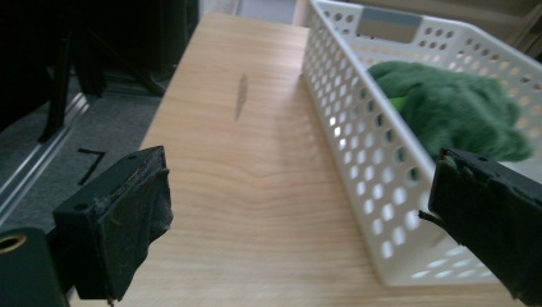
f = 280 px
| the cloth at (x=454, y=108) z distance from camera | 21.1 centimeters. |
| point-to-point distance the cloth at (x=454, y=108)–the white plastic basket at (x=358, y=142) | 8.6 centimeters. |
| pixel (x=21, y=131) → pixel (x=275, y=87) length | 114.7 centimeters. |
